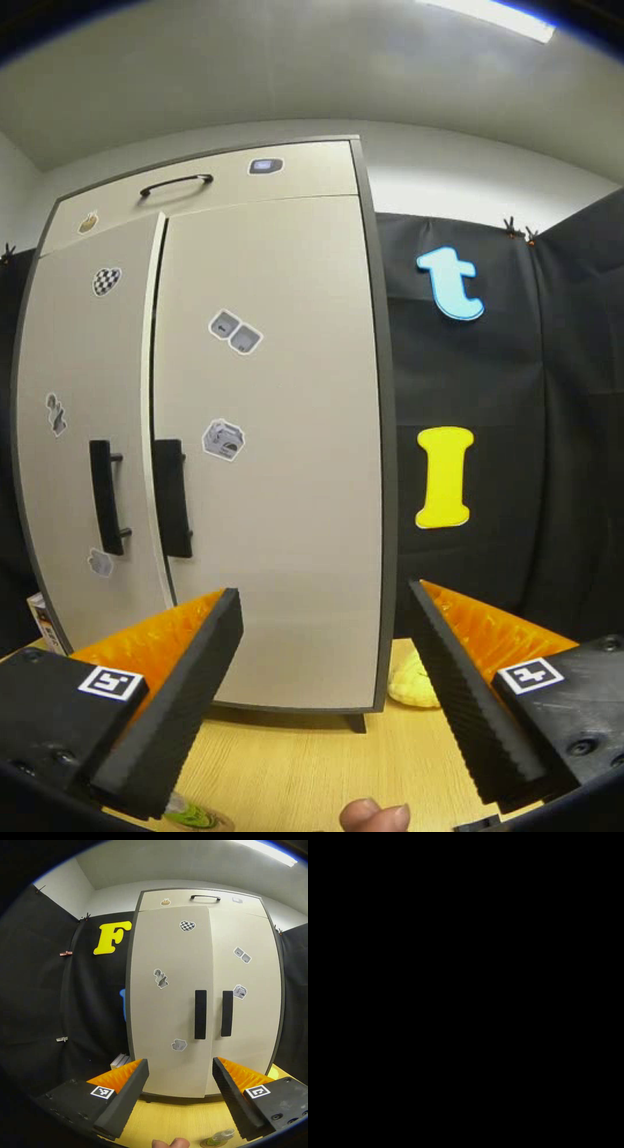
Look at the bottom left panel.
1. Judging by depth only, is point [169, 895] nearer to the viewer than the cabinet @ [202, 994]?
no
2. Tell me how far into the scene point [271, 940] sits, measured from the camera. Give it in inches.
11.5 in
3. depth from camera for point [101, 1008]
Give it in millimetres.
953 mm
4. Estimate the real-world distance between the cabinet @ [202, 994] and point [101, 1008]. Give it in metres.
0.829 m
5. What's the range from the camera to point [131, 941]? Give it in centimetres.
43.8 cm
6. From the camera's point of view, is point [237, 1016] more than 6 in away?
yes
